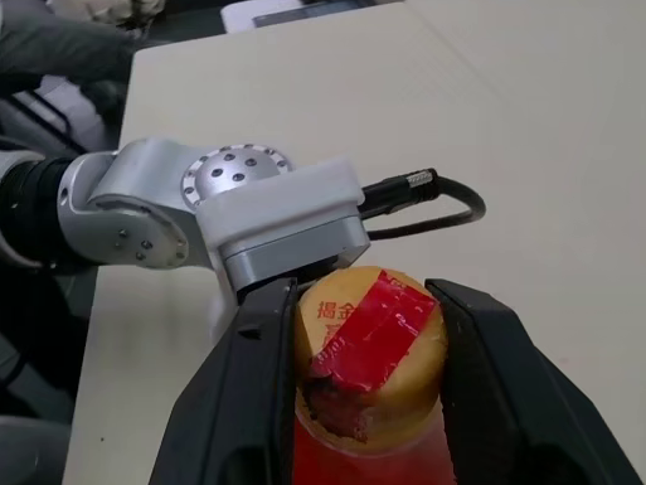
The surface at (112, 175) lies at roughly 23.6 cm from the camera.
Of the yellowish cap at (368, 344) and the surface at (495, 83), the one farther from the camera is the surface at (495, 83).
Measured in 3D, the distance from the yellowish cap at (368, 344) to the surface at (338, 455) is 2.7 cm.
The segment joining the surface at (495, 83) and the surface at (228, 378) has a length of 56.9 cm.
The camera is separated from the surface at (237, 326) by 7.7 cm.
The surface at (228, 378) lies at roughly 6.7 cm from the camera.
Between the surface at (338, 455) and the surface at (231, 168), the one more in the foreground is the surface at (338, 455).
